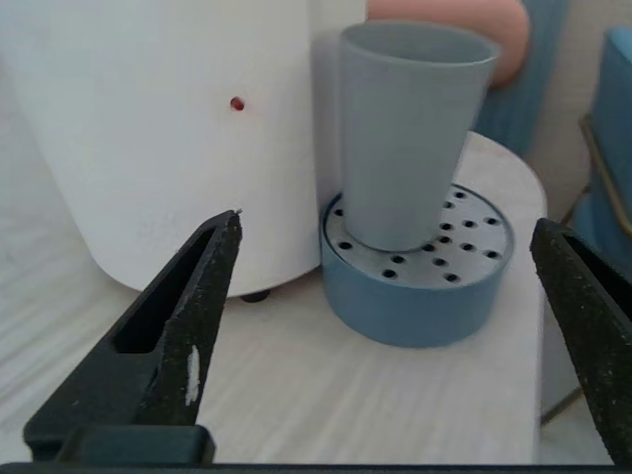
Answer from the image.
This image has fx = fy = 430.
For the point at <446, 66> versus the point at <394, 448>, closer to the camera is the point at <446, 66>.
As for the point at <353, 38> and the point at <309, 232>, the farther away is the point at <309, 232>.
The depth of the point at <243, 19> is 8 inches.
The distance from the camera to the point at <328, 170> is 11 inches.
